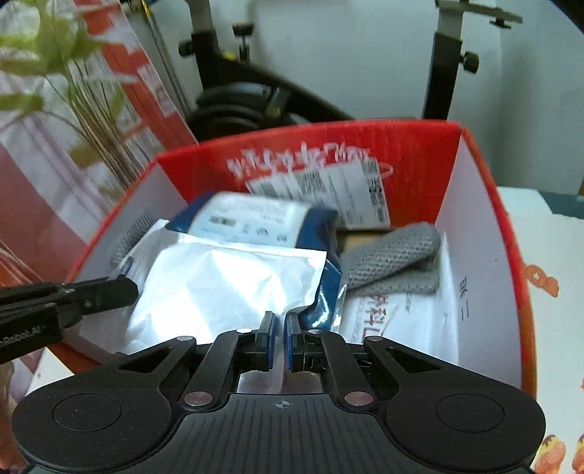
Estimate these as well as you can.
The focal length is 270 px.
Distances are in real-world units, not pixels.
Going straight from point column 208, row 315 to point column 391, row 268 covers 130 millimetres.
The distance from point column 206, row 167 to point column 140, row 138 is 373 millimetres.
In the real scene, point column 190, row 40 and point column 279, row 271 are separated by 730 millimetres, point to point.
